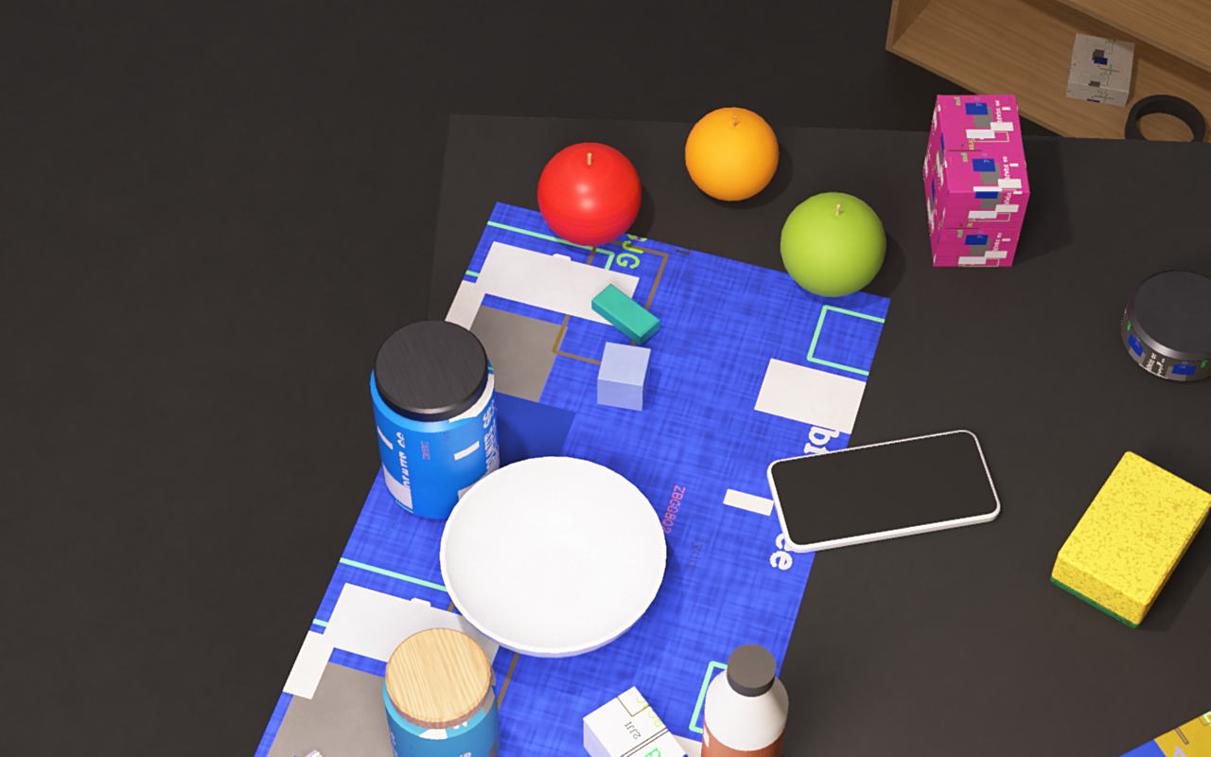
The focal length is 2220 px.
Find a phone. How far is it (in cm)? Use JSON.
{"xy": [882, 491], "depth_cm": 160.8}
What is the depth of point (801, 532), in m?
1.588
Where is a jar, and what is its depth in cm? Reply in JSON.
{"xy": [441, 697], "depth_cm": 140.0}
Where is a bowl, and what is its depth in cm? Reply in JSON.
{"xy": [552, 556], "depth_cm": 158.1}
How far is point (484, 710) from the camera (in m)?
1.416
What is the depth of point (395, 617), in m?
1.557
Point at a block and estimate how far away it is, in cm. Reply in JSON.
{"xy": [625, 314], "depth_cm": 169.0}
